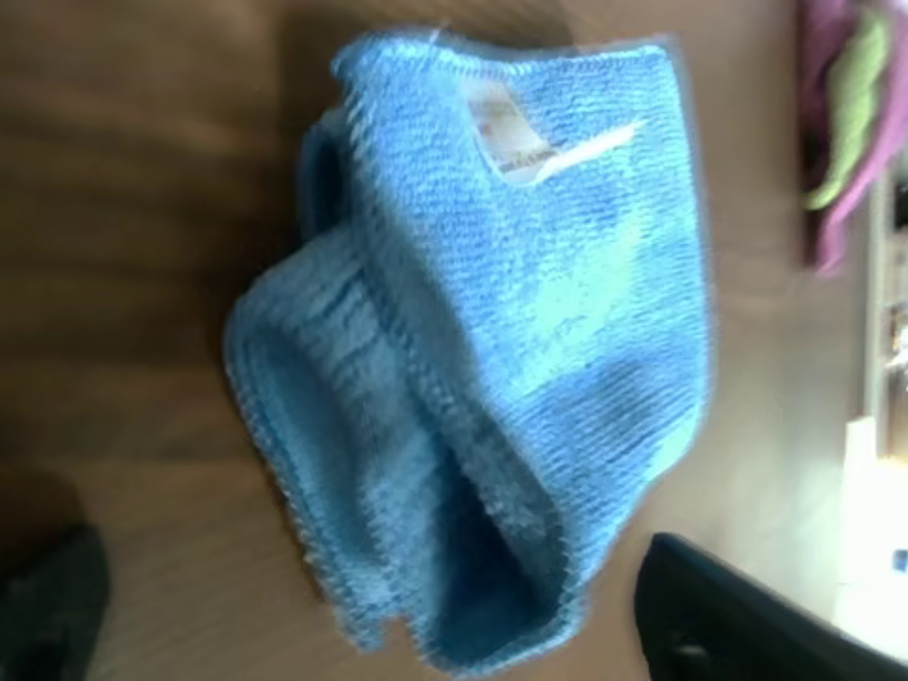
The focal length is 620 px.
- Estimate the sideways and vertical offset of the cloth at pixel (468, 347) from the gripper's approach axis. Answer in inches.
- Move 0.7 in to the right and 1.0 in up.
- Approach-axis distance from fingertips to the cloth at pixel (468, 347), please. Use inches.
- 1.0 in forward.
